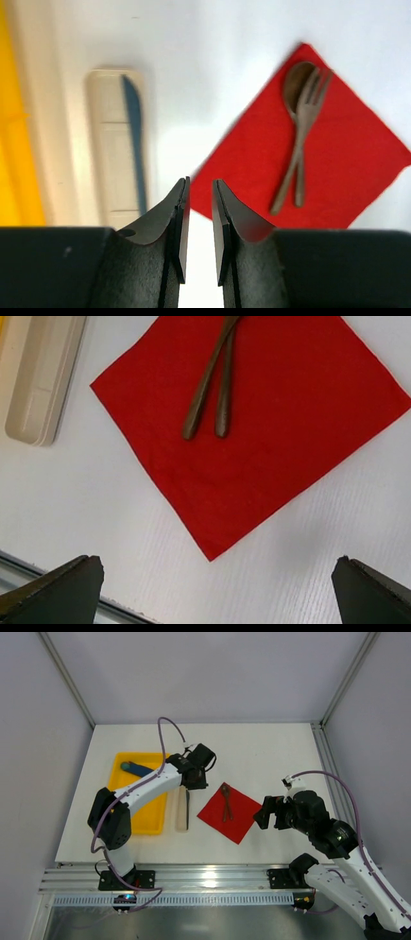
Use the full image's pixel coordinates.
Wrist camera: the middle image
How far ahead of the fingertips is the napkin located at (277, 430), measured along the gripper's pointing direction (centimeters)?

The napkin located at (277, 430) is 17.8 centimeters ahead.

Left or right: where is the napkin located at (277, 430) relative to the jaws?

right

